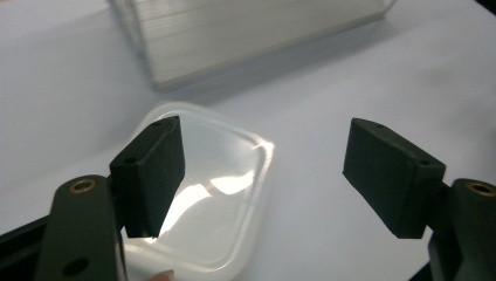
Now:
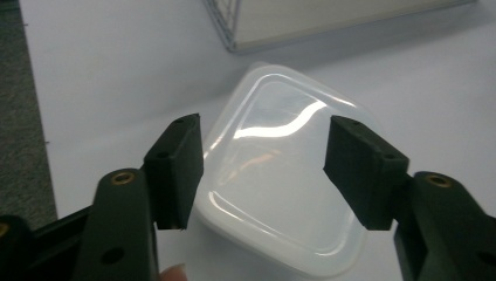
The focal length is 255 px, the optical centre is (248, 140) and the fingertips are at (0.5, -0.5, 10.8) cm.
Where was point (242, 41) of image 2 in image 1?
[163, 80]
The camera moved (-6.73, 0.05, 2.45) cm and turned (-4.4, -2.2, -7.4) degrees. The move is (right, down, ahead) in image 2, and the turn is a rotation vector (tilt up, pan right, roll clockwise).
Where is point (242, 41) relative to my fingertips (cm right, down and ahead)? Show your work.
Match in image 1: (163, 80)
Lens distortion: small
Corrected for the turn = (163, 80) rotated by (4.4, 2.2, 7.4) degrees = (182, 50)
Shift in x = 182 - 242 = -60 px
Pixels from centre = 182 - 248 = -66 px
Depth = (focal length × move right - pixels from centre × move ahead) / shift = (255 × (-6.73) - (-66) × 2.45) / (-60) = (-1716.15 - (-161.7)) / (-60) = -1554.45 / (-60) = 25.9 cm
Right of the camera = (x - centre x) × depth / focal length = (242 - 248) × 25.9 / 255 = -0.6 cm
Down from the camera = (y - centre y) × depth / focal length = (41 - 140) × 25.9 / 255 = -10.1 cm
From the fingertips = (right, down, depth) - fingertips = (-0.6, -10.1, 25.9) - (0.5, -0.5, 10.8) = (-1.1, -9.6, 15.1) cm
Between the fingers? no
